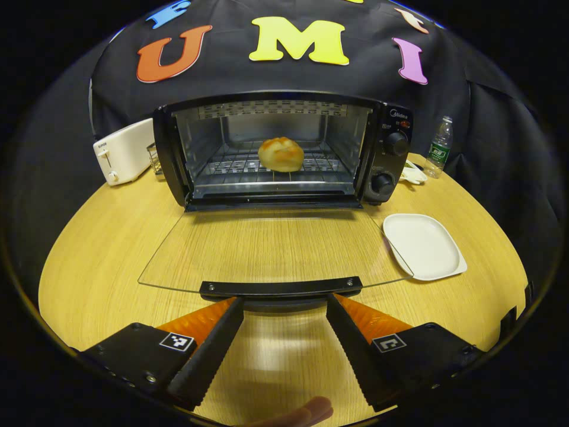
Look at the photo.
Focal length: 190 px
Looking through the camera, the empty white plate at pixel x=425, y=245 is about 21.7 cm away.
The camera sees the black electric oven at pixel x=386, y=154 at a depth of 20.5 cm.
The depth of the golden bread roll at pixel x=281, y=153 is 24.8 cm.
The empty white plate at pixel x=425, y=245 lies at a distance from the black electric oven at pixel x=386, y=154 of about 15.8 cm.
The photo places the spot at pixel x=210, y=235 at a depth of 24.7 cm.
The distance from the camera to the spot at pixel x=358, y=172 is 23.7 cm.
